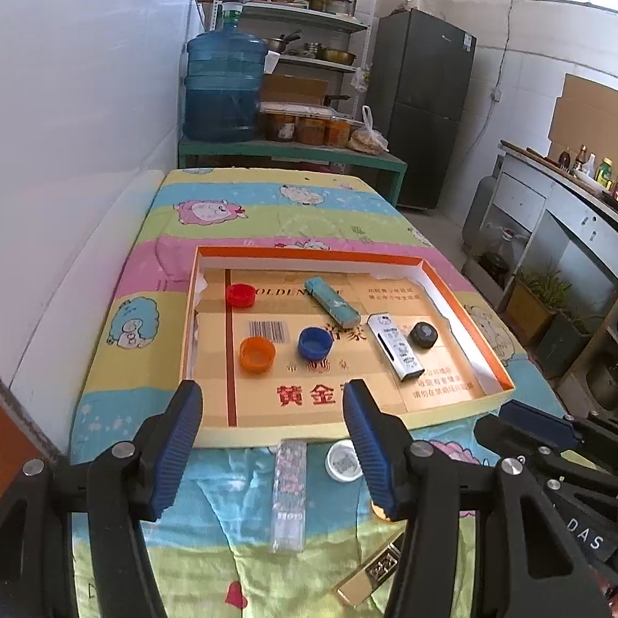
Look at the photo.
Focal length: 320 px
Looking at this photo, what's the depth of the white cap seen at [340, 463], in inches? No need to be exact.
approx. 8 inches
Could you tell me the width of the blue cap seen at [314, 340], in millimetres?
approx. 31 millimetres
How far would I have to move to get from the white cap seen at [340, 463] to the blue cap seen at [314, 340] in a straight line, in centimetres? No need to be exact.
approx. 12 centimetres
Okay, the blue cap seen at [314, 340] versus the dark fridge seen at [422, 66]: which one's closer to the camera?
the blue cap
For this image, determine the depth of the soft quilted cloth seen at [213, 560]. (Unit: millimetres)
approx. 148 millimetres
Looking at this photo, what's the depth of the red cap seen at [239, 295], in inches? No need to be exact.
approx. 13 inches
